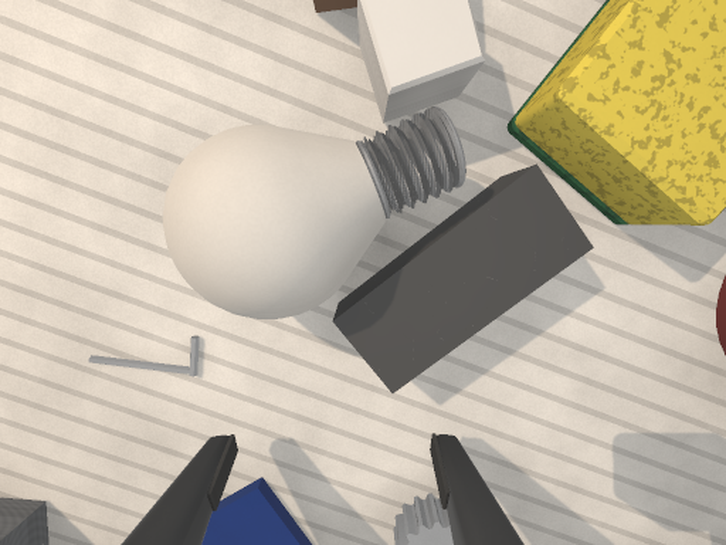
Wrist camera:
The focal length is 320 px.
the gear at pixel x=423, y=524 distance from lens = 5.3 inches
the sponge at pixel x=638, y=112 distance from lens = 3.6 inches
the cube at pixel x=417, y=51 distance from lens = 3.7 inches
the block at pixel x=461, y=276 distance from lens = 4.2 inches
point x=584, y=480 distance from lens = 5.8 inches
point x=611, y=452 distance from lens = 5.8 inches
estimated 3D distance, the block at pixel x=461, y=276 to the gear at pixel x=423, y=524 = 4.3 inches
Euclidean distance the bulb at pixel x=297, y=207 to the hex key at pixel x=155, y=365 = 4.3 inches
